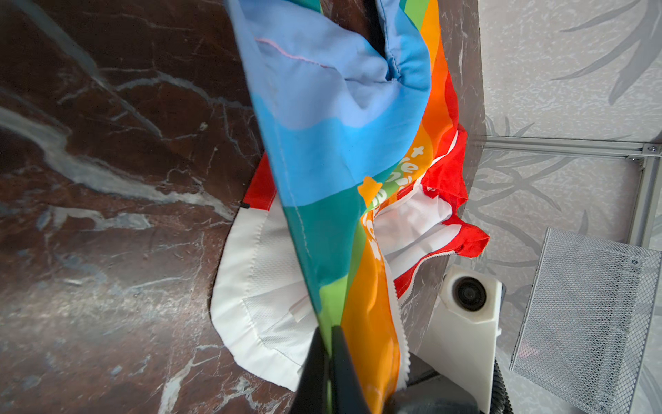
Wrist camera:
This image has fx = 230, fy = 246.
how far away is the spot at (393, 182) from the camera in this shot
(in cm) 21.5
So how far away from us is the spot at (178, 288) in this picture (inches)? 5.5
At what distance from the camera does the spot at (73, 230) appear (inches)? 4.0
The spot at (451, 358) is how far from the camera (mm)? 163
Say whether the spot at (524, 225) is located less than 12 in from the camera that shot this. no
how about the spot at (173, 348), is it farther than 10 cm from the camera yes
